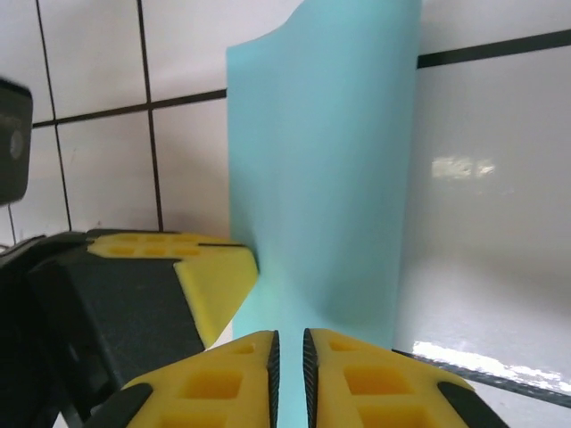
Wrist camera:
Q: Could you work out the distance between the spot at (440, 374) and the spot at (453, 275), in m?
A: Roughly 0.055 meters in a straight line.
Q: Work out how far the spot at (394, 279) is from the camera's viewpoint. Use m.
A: Depth: 0.123 meters.
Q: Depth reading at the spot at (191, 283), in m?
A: Around 0.122 meters.
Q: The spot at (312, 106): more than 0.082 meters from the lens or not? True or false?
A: true
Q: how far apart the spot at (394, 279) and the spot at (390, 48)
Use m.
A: Looks like 0.076 meters.
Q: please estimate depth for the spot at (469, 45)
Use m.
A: Around 0.100 meters.
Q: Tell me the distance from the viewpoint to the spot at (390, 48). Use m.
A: The spot at (390, 48) sits about 0.110 meters away.
